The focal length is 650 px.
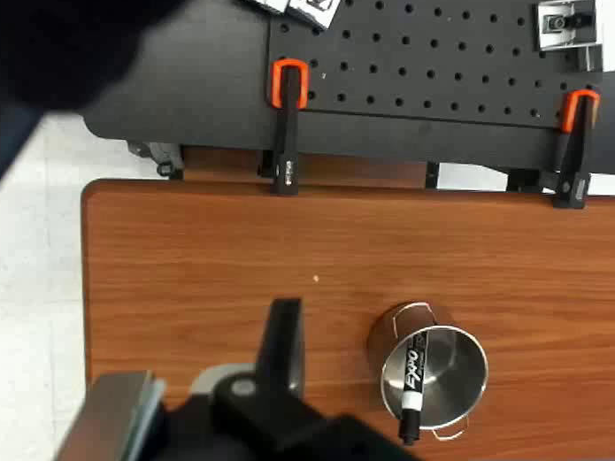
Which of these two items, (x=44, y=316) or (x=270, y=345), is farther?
(x=44, y=316)

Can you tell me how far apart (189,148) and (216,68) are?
0.277 ft

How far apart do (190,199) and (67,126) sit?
735 mm

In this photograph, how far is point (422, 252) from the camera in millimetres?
585

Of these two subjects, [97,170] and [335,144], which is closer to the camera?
[335,144]

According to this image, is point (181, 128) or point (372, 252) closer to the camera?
point (181, 128)

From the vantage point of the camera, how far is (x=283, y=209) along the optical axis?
558 millimetres

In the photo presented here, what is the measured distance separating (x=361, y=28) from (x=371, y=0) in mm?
23

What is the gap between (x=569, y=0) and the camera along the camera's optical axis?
1.762 ft

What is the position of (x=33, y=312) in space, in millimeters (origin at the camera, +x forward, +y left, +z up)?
(1276, 512, -156)

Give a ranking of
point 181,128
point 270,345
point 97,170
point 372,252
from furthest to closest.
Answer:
1. point 97,170
2. point 372,252
3. point 181,128
4. point 270,345

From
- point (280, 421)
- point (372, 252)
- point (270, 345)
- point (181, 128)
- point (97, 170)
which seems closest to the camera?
point (280, 421)

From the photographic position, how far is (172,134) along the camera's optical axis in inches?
21.16

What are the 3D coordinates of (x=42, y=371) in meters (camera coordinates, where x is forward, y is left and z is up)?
(1.313, 0.511, -0.274)

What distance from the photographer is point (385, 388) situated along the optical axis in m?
0.564

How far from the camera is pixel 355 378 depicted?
60.7 cm

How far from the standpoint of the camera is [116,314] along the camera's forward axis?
56.1 cm

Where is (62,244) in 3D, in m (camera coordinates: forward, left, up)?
(1.249, 0.448, -0.027)

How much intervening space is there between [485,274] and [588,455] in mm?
252

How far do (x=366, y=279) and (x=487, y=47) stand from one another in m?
0.228

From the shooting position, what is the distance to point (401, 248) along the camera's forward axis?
581 millimetres

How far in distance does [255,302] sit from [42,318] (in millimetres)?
848

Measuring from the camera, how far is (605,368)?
25.40 inches
